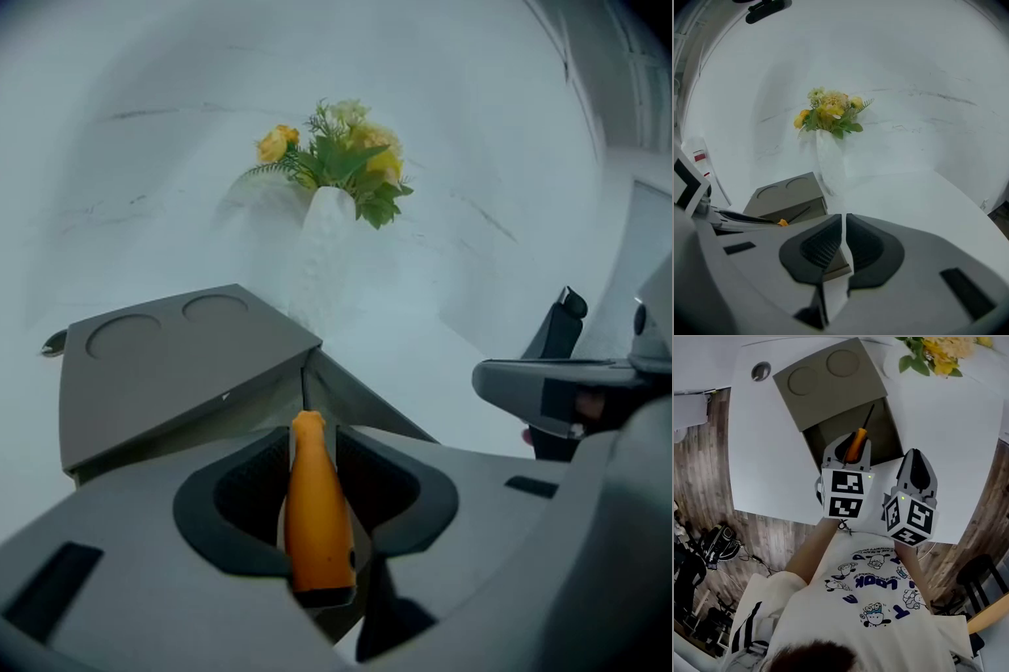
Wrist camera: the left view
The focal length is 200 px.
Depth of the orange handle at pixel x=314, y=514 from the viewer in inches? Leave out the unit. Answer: 2.9
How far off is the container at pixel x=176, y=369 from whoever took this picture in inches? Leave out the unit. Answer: 4.7
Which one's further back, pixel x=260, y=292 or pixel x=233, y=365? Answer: pixel x=260, y=292
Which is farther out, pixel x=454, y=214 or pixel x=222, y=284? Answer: pixel x=454, y=214
